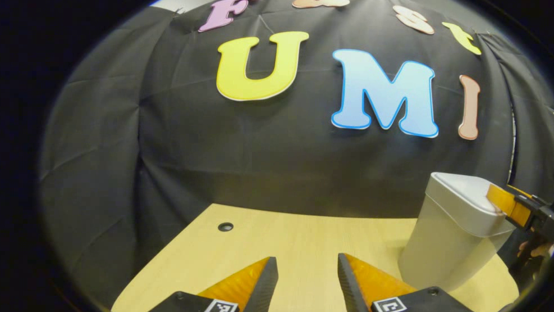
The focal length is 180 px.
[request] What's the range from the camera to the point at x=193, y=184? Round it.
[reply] about 30 in
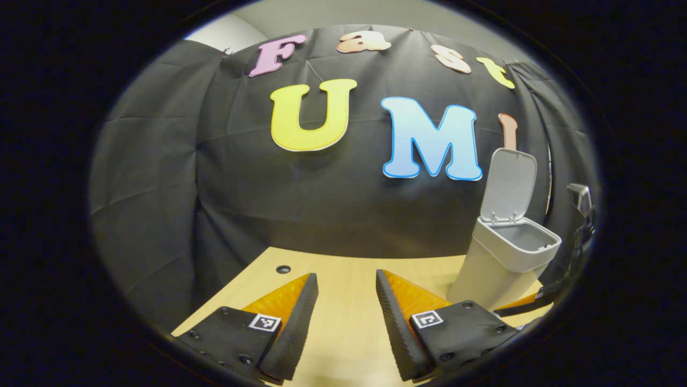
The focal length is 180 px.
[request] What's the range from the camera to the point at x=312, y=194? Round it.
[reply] about 25 in
